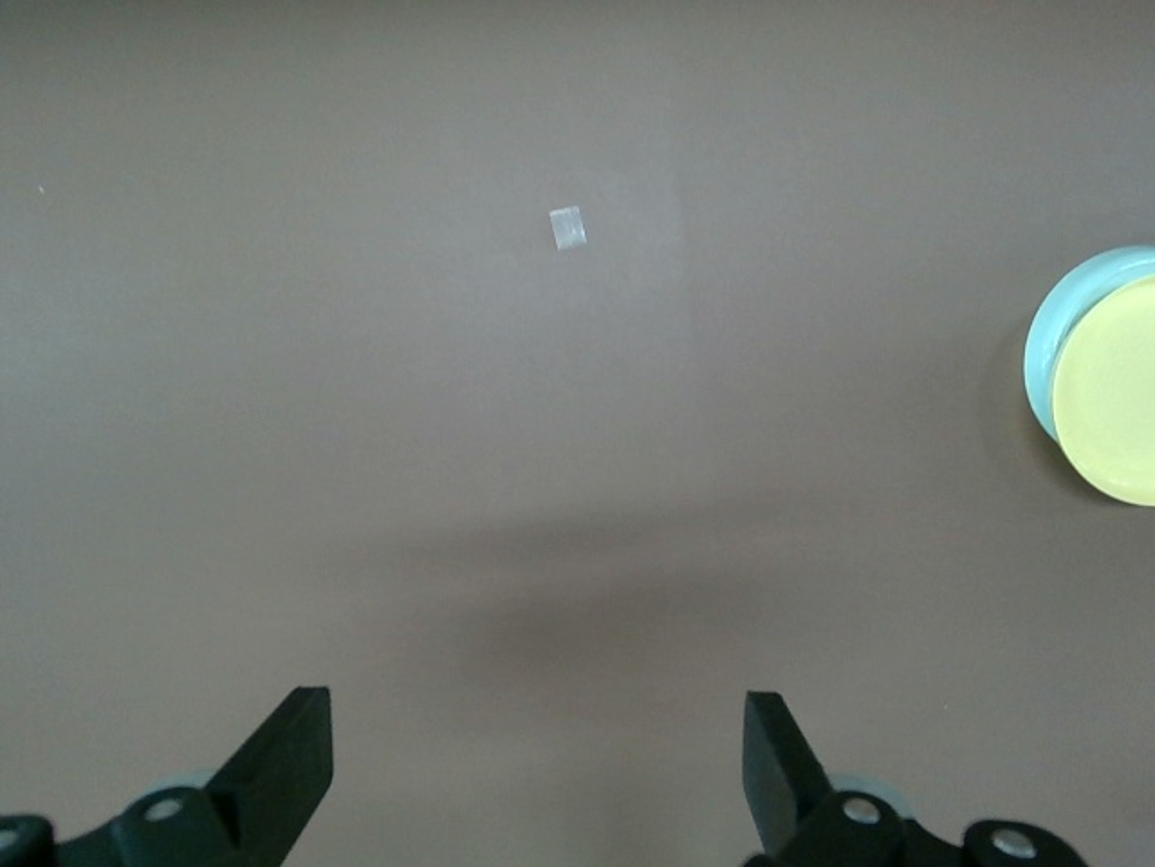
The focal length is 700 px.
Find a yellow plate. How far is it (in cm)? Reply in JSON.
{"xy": [1110, 416], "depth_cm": 55.6}
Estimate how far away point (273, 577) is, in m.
0.60
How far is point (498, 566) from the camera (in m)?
0.60
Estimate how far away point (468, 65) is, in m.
0.55
